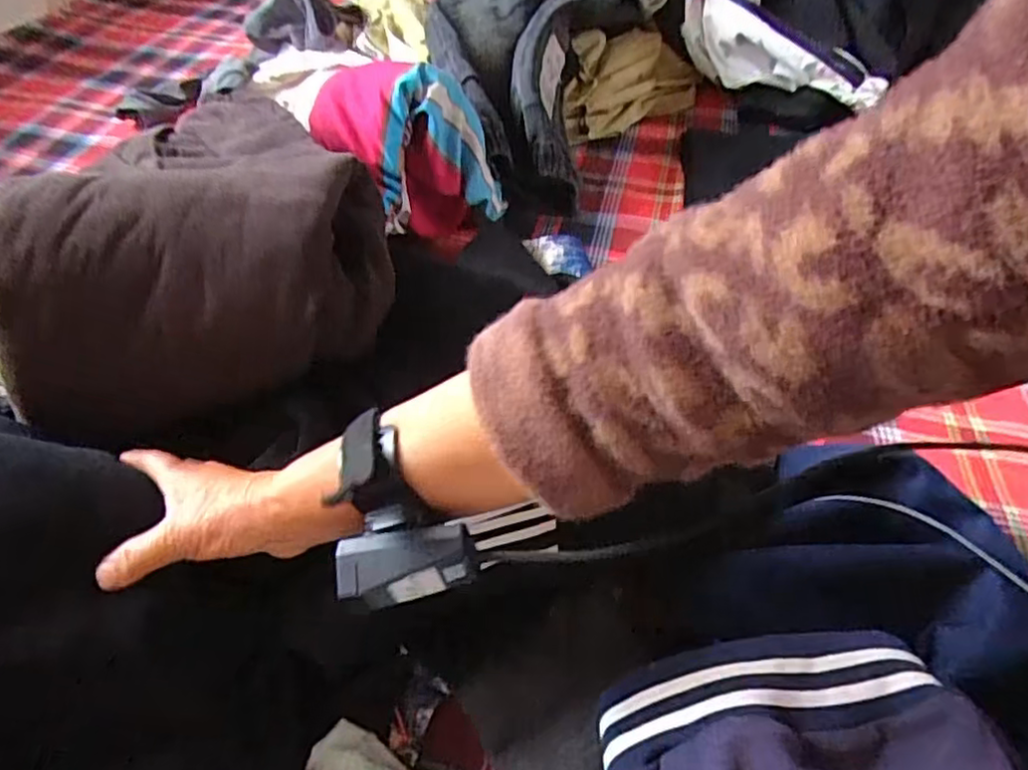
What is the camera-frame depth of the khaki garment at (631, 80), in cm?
101.2
